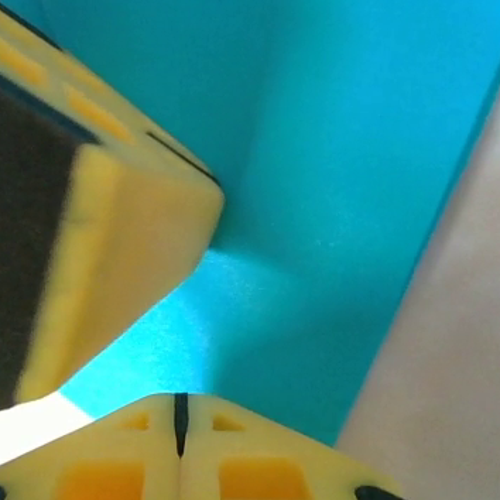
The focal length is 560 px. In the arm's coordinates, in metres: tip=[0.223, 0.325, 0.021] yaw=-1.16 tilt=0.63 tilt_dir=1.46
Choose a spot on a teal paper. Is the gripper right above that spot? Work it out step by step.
Teal paper: at (318, 26)
Where the gripper would land: (212, 401)
Offset right in the image ≈ 0.019 m
Offset up in the image ≈ 0.065 m
Image right, in the arm's axes = (cos(yaw), sin(yaw)) = (cos(-1.16), sin(-1.16)) = (0.399, -0.917)
Image up, in the arm's axes = (-sin(yaw), cos(yaw)) = (0.917, 0.399)
Move = offset right * image right + offset up * image up = 0.019 * (0.399, -0.917) + 0.065 * (0.917, 0.399) = (0.067, 0.009) m
New position = tip + move = (0.223, 0.325) + (0.067, 0.009) = (0.290, 0.334) m
Distance to move = sqrt(0.067^2 + 0.009^2) = 0.068 m
Lined up (within 0.02 m)? 0.068 >= 0.02, so no
